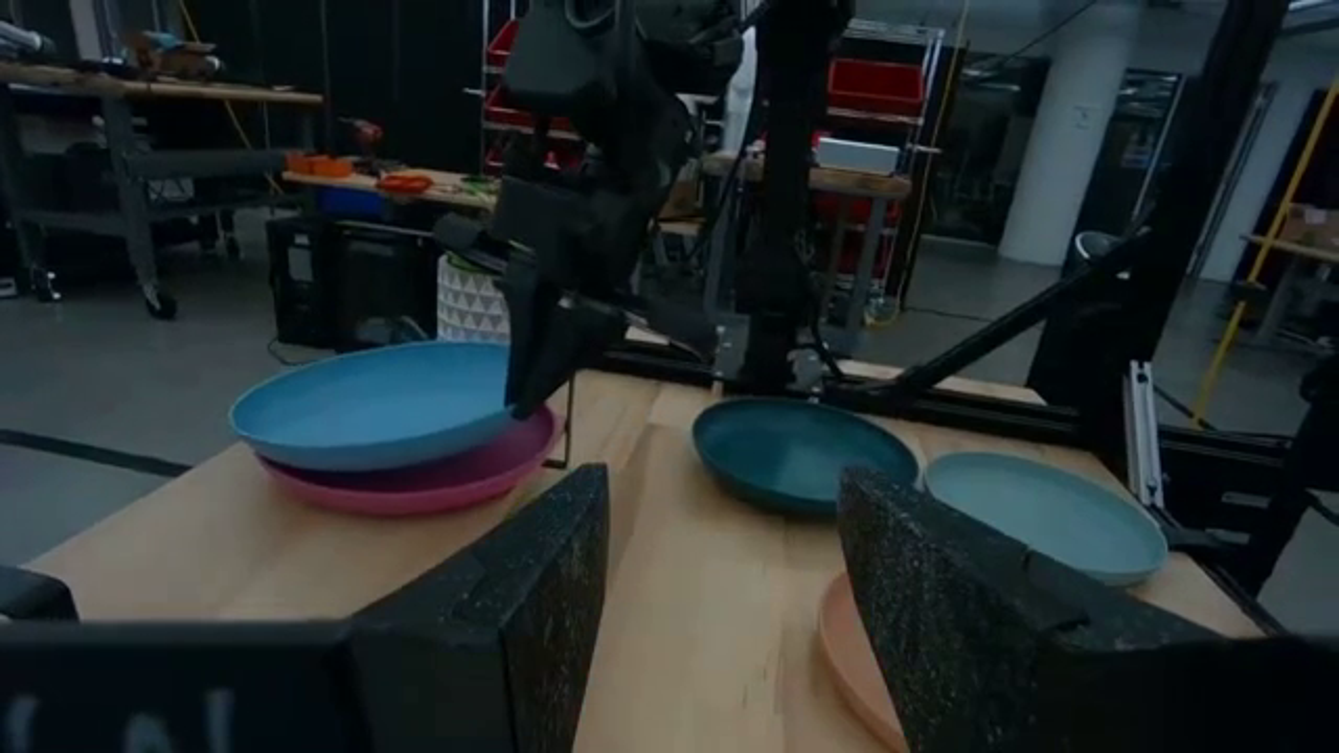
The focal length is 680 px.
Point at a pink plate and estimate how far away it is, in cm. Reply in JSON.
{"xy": [467, 480], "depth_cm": 43.6}
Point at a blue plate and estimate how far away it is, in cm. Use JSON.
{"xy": [779, 446], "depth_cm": 64.1}
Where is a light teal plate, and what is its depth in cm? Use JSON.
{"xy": [1038, 503], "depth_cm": 59.6}
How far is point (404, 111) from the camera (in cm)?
369.1
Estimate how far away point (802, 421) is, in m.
0.683
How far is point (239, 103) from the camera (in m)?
3.443
